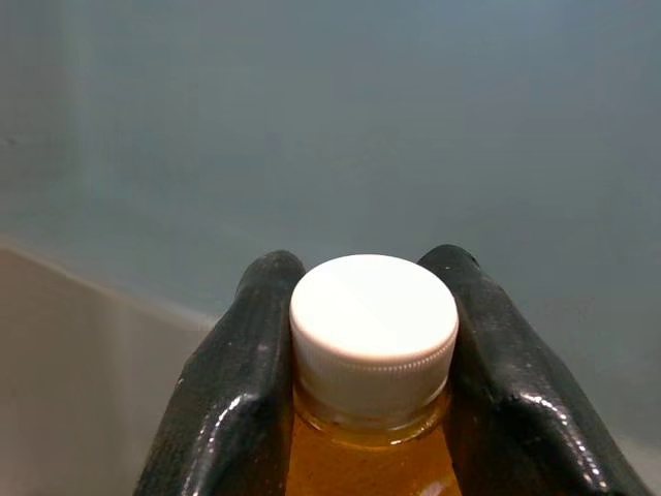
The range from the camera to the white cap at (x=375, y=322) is 6.5 centimeters.
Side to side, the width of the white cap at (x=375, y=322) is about 2.6 centimeters.
